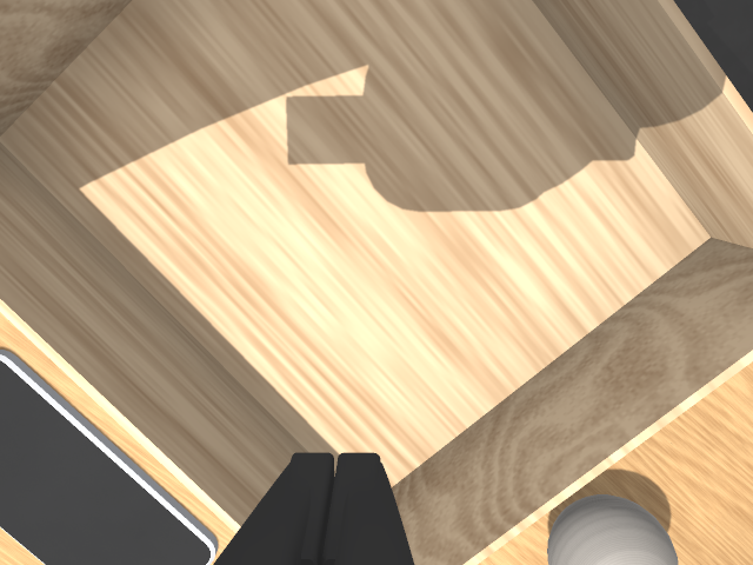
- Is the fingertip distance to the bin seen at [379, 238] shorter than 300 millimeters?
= Yes.
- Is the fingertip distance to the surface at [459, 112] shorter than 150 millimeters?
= No.
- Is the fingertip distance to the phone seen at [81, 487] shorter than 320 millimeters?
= Yes.
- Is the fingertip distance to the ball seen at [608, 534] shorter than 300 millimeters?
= Yes.
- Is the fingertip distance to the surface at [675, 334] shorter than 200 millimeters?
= Yes.
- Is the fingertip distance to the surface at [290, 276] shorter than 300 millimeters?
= Yes.
